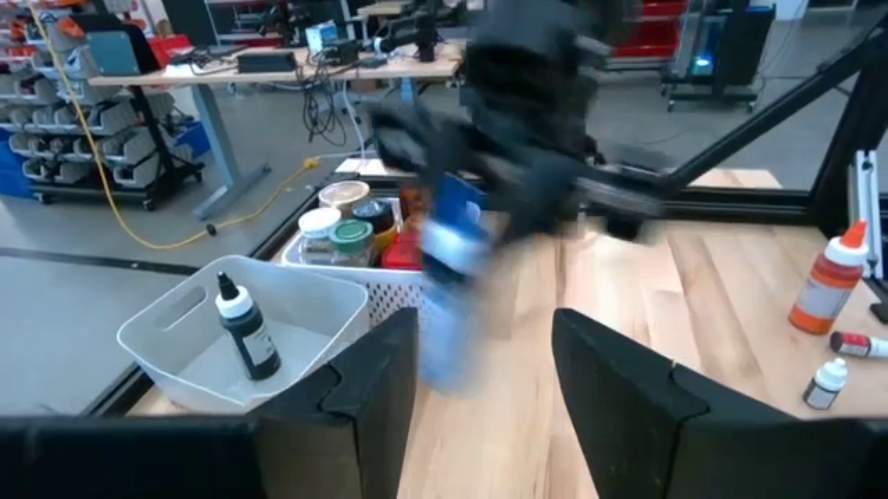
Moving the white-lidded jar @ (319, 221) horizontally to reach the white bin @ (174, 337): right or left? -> left
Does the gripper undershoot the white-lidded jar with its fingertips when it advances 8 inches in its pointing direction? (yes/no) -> yes
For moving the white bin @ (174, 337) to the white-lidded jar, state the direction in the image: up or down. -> up
